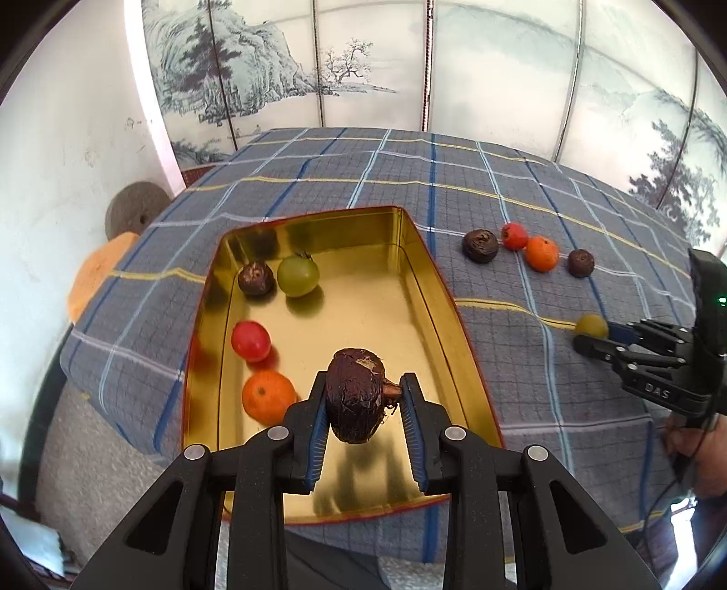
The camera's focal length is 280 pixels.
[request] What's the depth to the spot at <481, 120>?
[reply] 721 mm
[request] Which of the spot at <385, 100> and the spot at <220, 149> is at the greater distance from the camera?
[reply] the spot at <220, 149>
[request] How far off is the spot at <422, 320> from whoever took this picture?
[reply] 230 mm
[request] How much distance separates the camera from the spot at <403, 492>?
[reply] 149 mm
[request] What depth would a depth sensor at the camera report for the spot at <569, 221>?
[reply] 333 mm
